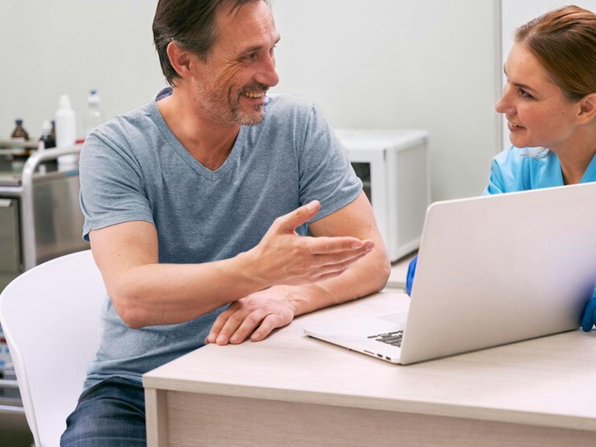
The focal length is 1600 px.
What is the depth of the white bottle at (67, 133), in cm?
434.4
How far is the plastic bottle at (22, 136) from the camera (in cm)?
460.6
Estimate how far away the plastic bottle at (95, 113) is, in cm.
481.5
